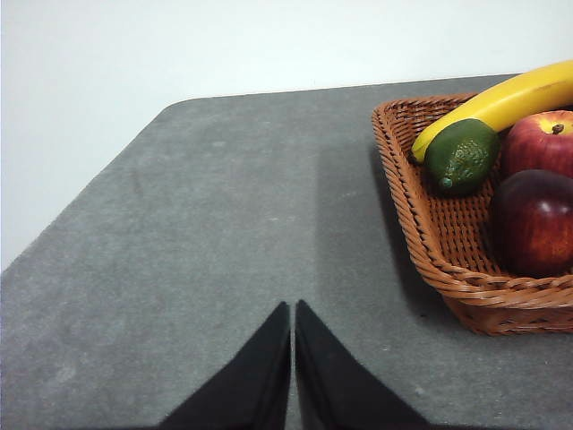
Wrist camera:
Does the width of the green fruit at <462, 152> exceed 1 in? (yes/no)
Yes.
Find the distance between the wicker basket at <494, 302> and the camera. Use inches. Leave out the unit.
7.8
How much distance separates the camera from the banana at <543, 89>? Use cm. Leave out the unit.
36.8
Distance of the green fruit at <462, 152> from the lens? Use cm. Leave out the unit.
33.1
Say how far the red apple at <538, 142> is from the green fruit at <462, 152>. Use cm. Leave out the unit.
5.3
